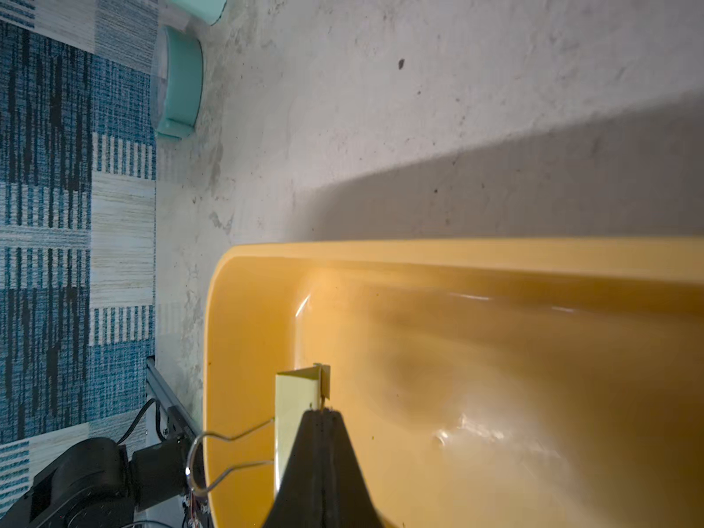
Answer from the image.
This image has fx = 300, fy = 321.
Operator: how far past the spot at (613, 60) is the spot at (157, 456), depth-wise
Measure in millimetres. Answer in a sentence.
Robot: The depth of the spot at (157, 456) minus the depth of the spot at (613, 60) comes out to 245 mm.
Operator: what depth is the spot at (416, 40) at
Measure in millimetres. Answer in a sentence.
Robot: From the viewpoint of this photo, the spot at (416, 40) is 149 mm away.
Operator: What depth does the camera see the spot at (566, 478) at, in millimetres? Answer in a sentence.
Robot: The camera's distance to the spot at (566, 478) comes out to 109 mm.
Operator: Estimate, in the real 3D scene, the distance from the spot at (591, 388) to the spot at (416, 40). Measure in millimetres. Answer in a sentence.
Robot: A string stretched from the spot at (591, 388) to the spot at (416, 40) would measure 154 mm.
